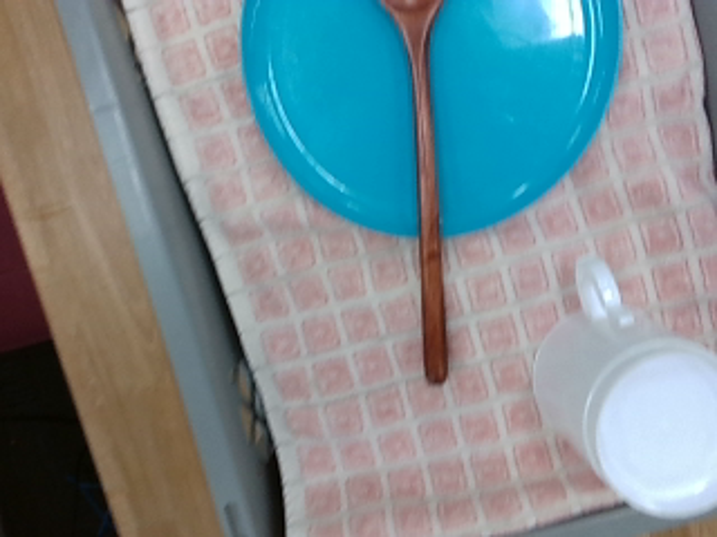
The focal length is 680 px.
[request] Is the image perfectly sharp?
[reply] No, it looks a little soft and grainy.
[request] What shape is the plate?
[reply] The plate is round, though its top is cut off by the edge of the photo.
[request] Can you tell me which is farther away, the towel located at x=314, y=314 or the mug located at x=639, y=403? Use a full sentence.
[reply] Between the towel located at x=314, y=314 and the mug located at x=639, y=403, the greater distance from the camera belongs to the towel.
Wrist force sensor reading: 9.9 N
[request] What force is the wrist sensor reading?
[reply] 9.9 N
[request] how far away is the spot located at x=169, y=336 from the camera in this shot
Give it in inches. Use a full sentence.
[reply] Looking through the camera, the spot located at x=169, y=336 is about 12.9 inches away.
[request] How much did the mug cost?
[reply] Can't tell from the photo.
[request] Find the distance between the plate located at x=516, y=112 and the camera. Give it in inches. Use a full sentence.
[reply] From the look of it, the plate located at x=516, y=112 is 13.0 inches from the camera.
